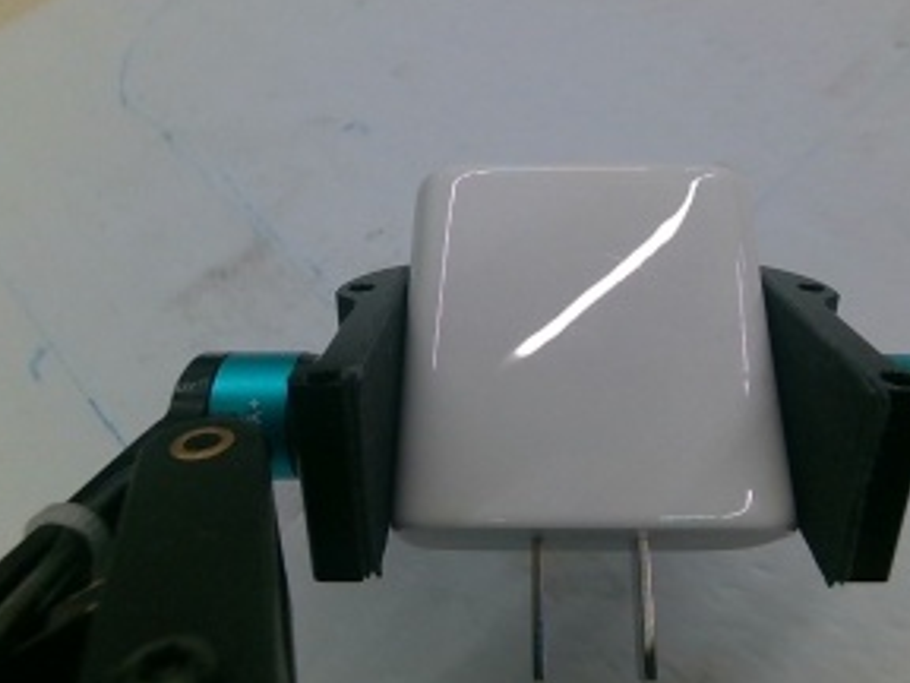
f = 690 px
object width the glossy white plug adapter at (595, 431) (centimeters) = 5
